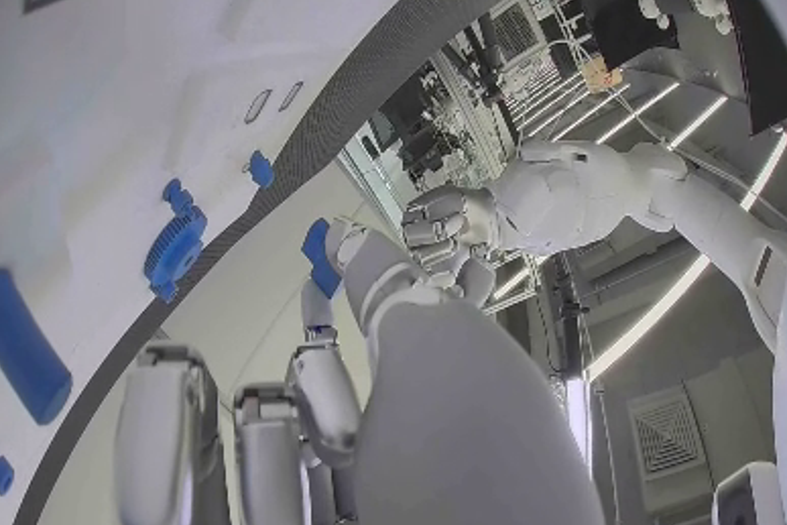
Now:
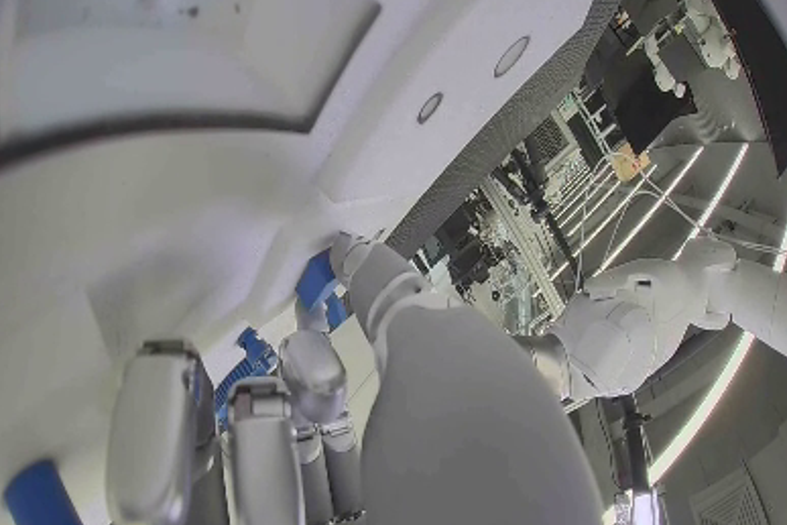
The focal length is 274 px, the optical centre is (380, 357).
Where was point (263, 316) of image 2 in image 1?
[183, 164]
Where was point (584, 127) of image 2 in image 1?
[558, 30]
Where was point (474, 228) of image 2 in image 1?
[428, 113]
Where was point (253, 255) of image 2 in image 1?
[165, 102]
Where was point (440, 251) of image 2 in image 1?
[392, 135]
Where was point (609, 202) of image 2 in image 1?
[575, 109]
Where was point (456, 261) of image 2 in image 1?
[409, 146]
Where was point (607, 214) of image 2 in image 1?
[572, 120]
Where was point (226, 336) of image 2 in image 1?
[151, 189]
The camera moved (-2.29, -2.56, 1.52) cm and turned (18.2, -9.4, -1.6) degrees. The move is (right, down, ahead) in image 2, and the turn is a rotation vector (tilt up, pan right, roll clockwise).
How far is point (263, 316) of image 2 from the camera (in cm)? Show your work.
Match in image 1: (183, 164)
Lens distortion: too large to triangulate
Estimated depth: about 14.1 cm
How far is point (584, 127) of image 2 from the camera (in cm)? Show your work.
Match in image 1: (558, 30)
Lens distortion: too large to triangulate
Estimated depth: about 234.0 cm
